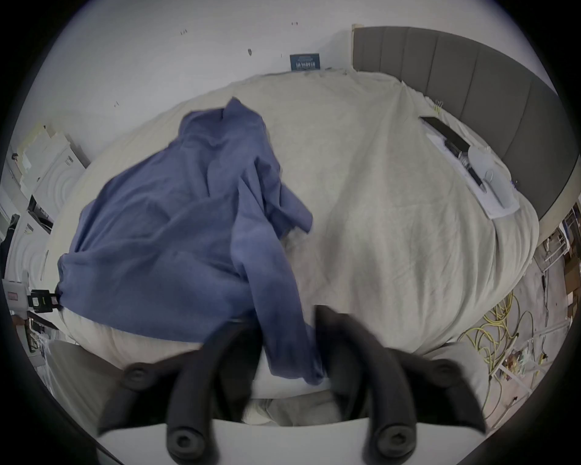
- Do you think point (435, 215) or point (367, 312) is closer to the camera?
- Point (367, 312)
- Distance from camera: which is greater, point (201, 183) or point (363, 96)?
- Point (363, 96)
- I want to know how far point (292, 150) is from the camera. I need it in meters.
- Around 0.261m
- Please determine how far apart point (429, 208) and point (367, 312) are. I need it in meters.
- Around 0.164m
- 0.4m: is point (429, 208) farther than that from the camera? Write 1 for yes and 0 for no.
- 0
- I want to know how far point (383, 228) is from the camera. I need it in meters.
- Around 0.180m
